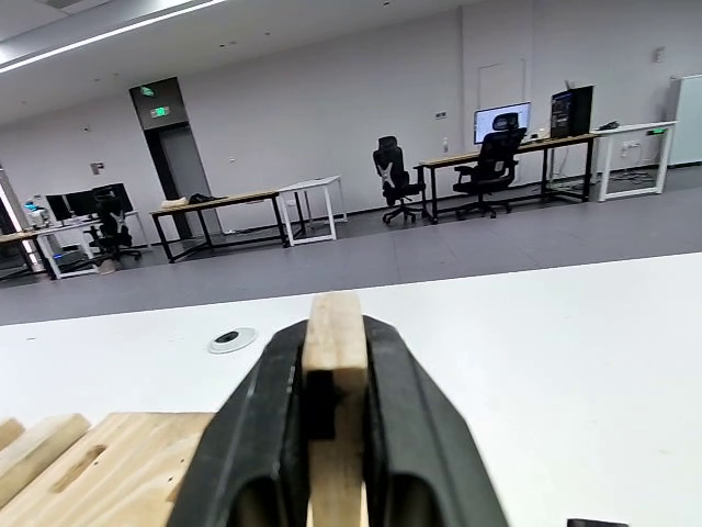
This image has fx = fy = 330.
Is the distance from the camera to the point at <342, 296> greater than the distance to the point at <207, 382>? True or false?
False.
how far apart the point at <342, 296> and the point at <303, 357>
28 mm.
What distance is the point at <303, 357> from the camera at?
70 mm.
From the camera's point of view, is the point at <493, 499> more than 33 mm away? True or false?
True.
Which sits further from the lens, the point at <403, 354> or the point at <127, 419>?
The point at <127, 419>.
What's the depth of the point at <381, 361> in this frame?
69 mm.
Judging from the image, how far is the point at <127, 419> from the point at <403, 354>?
223 mm.
